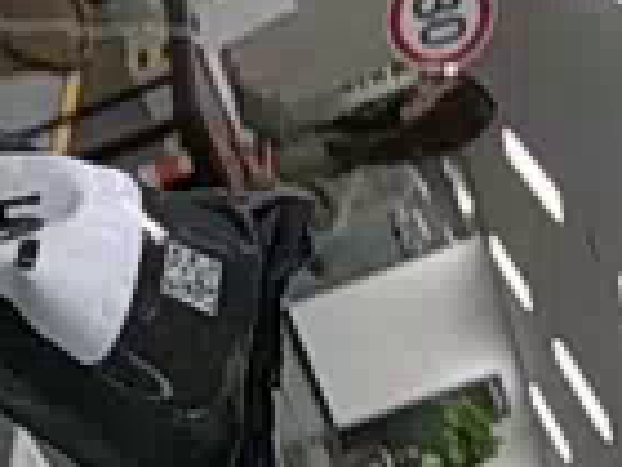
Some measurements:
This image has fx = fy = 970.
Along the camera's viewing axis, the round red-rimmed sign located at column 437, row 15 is 4.0 meters out.
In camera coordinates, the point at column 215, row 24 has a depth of 2.4 meters.
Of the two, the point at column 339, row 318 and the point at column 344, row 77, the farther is the point at column 339, row 318.
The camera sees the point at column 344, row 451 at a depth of 9.1 meters.
